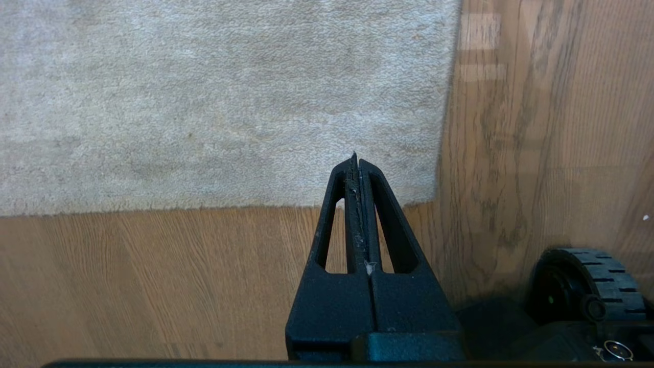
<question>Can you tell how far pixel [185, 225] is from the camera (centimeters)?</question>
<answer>~51.9 centimeters</answer>
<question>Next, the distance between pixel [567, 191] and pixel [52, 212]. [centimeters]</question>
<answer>~79.6 centimeters</answer>
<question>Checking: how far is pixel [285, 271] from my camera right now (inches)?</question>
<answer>~21.6 inches</answer>
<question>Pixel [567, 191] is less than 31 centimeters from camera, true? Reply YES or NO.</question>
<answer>NO</answer>
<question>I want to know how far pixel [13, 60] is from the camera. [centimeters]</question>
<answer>~42.1 centimeters</answer>
